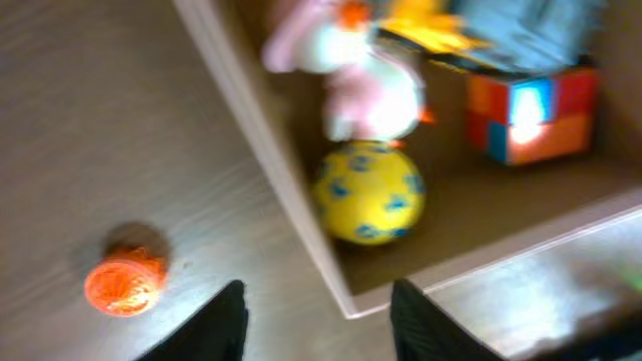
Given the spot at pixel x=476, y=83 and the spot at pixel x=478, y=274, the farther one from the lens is the spot at pixel x=478, y=274.
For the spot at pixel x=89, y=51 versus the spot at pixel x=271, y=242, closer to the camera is the spot at pixel x=89, y=51.
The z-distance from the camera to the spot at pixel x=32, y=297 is 0.270 m.
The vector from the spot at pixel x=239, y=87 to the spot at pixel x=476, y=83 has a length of 0.167 m.
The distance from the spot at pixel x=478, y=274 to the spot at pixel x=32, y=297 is 0.394 m.
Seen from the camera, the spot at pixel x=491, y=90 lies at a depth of 0.204 m.
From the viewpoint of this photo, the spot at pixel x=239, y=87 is 0.124 m away.
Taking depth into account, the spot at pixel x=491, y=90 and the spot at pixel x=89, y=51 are 0.252 m apart.
